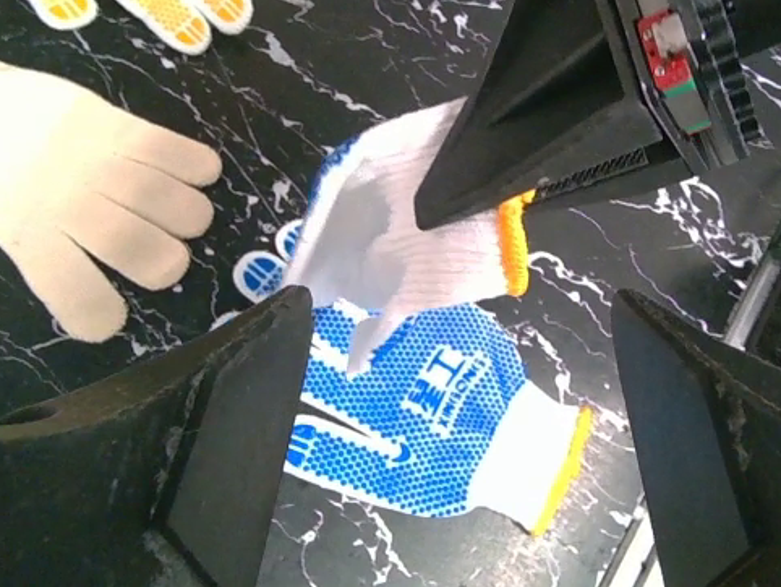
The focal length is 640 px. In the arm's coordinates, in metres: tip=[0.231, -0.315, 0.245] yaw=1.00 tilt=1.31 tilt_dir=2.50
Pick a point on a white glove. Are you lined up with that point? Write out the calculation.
White glove: at (363, 253)
Spot straight below the gripper: (348, 419)
Error right in the image ≈ -0.016 m, after correcting for the viewing angle (in raw pixels, the point is right of the landing spot)
Error up in the image ≈ 0.035 m
Image right, in the arm's axes = (cos(yaw), sin(yaw)) = (cos(1.00), sin(1.00)) = (0.540, 0.841)
Image up, in the arm's axes = (-sin(yaw), cos(yaw)) = (-0.841, 0.540)
Move = error right × image right + error up × image up = -0.016 × (0.540, 0.841) + 0.035 × (-0.841, 0.540) = (-0.038, 0.005) m
Target = tip + move = (0.231, -0.315) + (-0.038, 0.005) = (0.193, -0.310) m
Length of the move = √((-0.038)² + 0.005²) = 0.038 m
Lined up (within 0.02 m)? 0.038 ≥ 0.02, so no
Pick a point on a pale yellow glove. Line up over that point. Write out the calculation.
Pale yellow glove: at (67, 180)
Spot straight below the gripper: (348, 419)
Error right in the image ≈ -0.167 m
Error up in the image ≈ 0.119 m
Image right, in the arm's axes = (cos(yaw), sin(yaw)) = (cos(1.00), sin(1.00)) = (0.540, 0.841)
Image up, in the arm's axes = (-sin(yaw), cos(yaw)) = (-0.841, 0.540)
Move = error right × image right + error up × image up = -0.167 × (0.540, 0.841) + 0.119 × (-0.841, 0.540) = (-0.190, -0.076) m
Target = tip + move = (0.231, -0.315) + (-0.190, -0.076) = (0.041, -0.391) m
Length of the move = √((-0.190)² + (-0.076)²) = 0.205 m
Lined up to begin with (within 0.02 m)? 0.205 ≥ 0.02, so no
